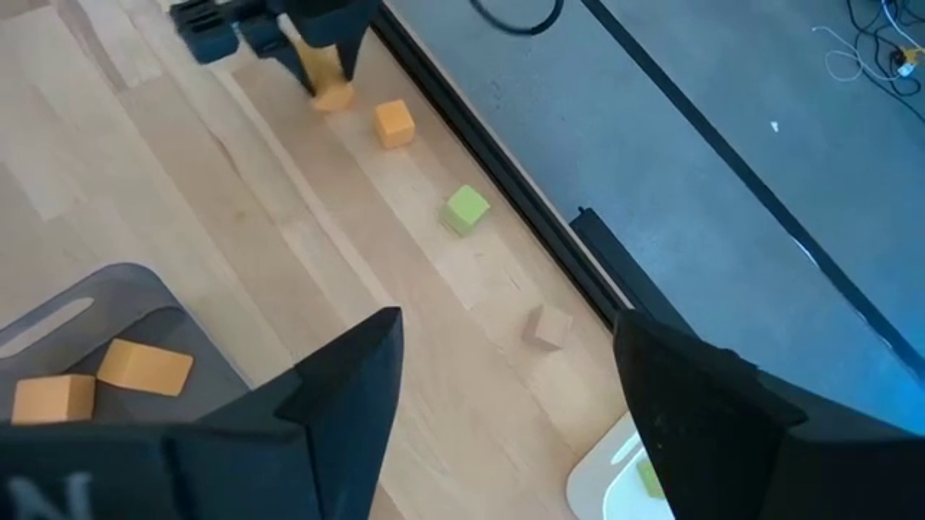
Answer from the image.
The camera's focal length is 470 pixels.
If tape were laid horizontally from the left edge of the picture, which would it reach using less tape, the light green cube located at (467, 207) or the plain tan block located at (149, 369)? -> the plain tan block
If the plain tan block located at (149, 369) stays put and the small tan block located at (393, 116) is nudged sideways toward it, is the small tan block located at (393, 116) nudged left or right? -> left
